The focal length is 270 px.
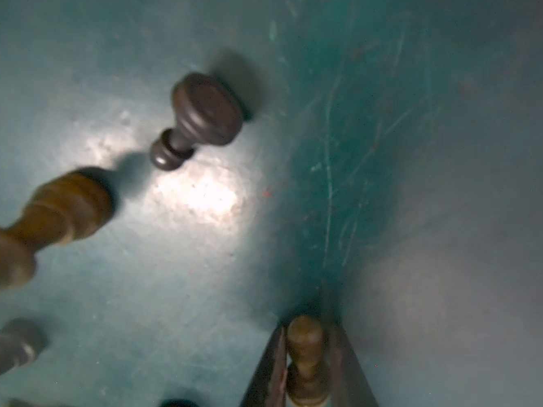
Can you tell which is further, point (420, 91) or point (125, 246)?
point (125, 246)

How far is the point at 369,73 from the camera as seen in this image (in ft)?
0.206

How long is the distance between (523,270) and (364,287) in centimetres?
4.9

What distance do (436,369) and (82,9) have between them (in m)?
0.148

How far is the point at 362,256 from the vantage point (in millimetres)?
83

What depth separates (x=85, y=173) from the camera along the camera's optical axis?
0.278ft

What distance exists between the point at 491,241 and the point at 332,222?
0.157ft

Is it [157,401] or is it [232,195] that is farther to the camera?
[157,401]

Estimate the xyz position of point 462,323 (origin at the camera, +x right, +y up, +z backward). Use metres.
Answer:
(0.065, -0.038, -0.088)

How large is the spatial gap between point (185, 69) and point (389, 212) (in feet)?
0.213

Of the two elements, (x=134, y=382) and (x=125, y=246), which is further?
(x=134, y=382)

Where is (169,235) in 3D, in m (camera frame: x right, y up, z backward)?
(-0.031, -0.009, -0.090)

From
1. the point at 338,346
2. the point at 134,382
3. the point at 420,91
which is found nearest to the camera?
the point at 420,91

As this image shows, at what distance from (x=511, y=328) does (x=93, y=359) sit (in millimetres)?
154

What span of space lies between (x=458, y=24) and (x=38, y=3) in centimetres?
9.7

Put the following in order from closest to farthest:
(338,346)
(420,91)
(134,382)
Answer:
(420,91) → (338,346) → (134,382)

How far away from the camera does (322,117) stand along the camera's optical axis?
6.9 cm

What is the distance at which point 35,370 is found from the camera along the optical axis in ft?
0.407

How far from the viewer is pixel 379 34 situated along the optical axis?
0.059m

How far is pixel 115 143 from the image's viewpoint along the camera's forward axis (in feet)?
0.261

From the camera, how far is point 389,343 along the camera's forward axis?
9.6 centimetres

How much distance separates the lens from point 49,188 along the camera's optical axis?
0.076 meters

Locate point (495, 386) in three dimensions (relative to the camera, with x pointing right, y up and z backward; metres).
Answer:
(0.085, -0.064, -0.098)
